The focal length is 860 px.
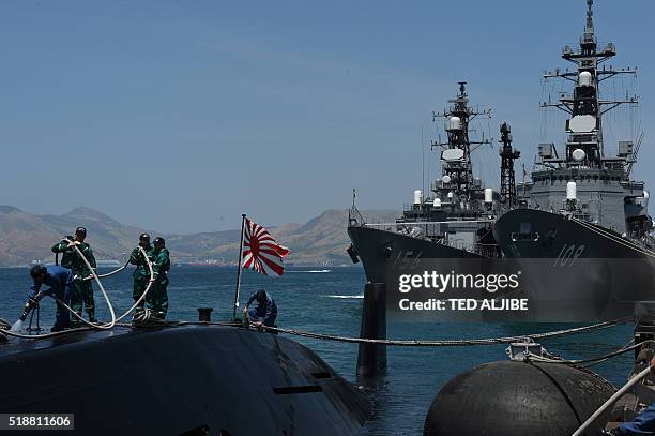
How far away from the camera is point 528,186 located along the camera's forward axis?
222 feet

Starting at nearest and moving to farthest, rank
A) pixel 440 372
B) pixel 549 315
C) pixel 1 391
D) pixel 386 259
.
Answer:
pixel 1 391 → pixel 440 372 → pixel 549 315 → pixel 386 259

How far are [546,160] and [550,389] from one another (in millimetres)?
59026

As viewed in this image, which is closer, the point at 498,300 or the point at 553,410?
the point at 553,410

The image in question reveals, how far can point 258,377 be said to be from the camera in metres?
12.1

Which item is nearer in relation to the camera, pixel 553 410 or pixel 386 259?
pixel 553 410

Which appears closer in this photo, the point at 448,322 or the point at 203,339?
the point at 203,339

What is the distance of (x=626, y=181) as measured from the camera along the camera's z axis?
66000 millimetres

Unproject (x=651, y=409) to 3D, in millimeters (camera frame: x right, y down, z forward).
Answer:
(3383, 2002, 8961)

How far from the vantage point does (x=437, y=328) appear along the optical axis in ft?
177

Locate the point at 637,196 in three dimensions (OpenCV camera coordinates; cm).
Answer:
(2337, -161, 6469)

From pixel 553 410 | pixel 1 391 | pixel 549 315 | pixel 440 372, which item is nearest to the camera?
pixel 1 391

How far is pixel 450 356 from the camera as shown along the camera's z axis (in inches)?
1359

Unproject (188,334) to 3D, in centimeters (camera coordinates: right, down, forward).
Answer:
(-185, 156, 1148)

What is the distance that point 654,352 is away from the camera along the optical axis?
46.9ft

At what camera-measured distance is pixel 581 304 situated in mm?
54906

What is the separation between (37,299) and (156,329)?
175cm

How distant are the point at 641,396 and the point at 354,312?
57.1 m

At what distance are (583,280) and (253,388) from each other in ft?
155

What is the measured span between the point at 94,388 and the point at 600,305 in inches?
1970

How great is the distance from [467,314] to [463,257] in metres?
12.0

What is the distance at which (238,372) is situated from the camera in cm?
1162

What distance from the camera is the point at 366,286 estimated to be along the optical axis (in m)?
24.2
